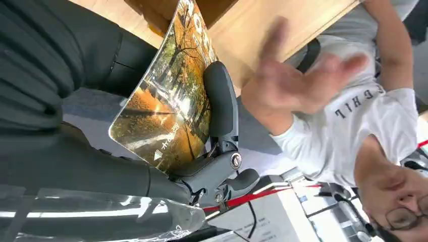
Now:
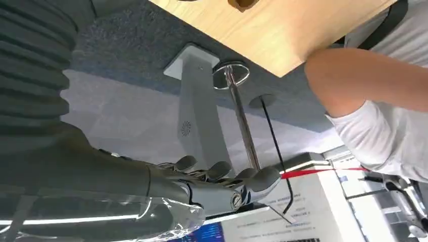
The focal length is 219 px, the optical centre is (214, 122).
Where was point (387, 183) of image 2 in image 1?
[335, 195]
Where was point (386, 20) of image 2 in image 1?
[307, 56]
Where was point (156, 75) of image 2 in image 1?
[112, 107]
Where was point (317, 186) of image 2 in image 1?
[279, 208]
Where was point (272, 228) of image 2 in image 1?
out of view
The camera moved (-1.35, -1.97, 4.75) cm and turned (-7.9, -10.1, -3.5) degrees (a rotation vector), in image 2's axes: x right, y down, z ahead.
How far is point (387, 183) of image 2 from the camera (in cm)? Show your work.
In image 1: (335, 195)
Lens distortion: small
Without the rotation = (335, 195) rotated by (7.9, 10.1, 3.5) degrees = (381, 178)
Shift in x = 381 - 387 = -6 px, too small to triangulate
Depth ≈ 149.5 cm
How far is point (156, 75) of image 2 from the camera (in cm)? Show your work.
In image 1: (112, 107)
Lens distortion: small
Without the rotation = (112, 107) rotated by (7.9, 10.1, 3.5) degrees = (156, 73)
Shift in y = 73 - 75 = -2 px, too small to triangulate
Depth ≈ 158.4 cm
